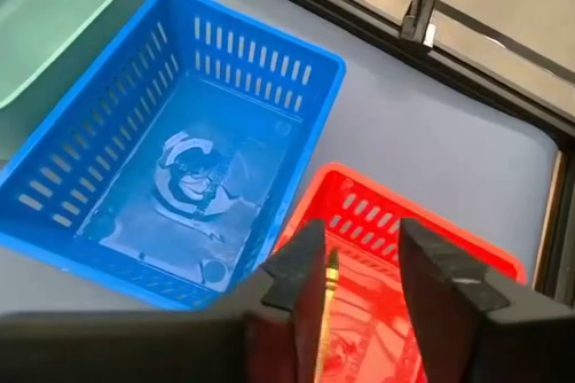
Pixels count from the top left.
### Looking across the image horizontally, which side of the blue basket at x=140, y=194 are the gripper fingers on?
right

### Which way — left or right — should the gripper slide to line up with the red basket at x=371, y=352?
right

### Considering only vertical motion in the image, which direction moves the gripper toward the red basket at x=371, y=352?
down

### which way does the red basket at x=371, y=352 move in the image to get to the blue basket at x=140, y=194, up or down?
up

